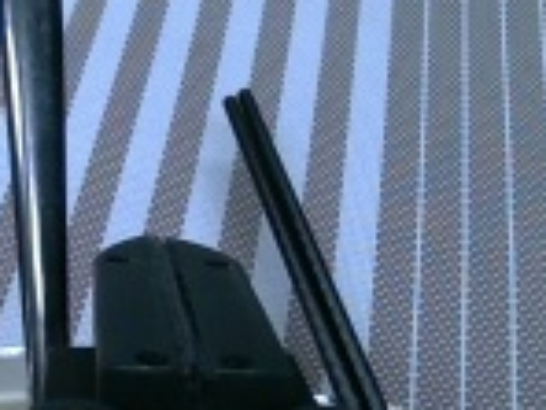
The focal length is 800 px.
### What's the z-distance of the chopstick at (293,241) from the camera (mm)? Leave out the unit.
215

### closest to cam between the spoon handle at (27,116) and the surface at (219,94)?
spoon handle at (27,116)

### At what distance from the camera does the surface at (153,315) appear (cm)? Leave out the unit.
8.9

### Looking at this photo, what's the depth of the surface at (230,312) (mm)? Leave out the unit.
92

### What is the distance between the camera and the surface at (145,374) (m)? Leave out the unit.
0.078

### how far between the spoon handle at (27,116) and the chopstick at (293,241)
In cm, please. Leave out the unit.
10.4

